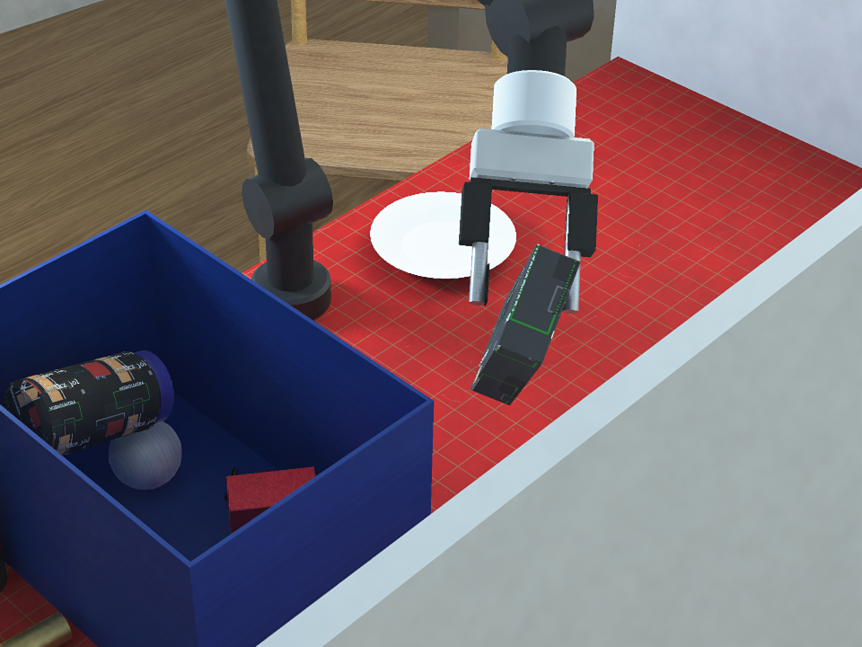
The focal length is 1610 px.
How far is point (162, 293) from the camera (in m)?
1.58
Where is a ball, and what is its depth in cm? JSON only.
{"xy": [146, 456], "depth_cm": 150.8}
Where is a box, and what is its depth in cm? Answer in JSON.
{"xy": [525, 324], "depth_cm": 127.8}
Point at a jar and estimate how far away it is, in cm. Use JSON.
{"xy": [93, 400], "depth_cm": 143.1}
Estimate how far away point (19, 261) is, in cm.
328.3
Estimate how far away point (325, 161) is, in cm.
276.4
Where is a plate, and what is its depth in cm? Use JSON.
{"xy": [433, 235], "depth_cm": 187.8}
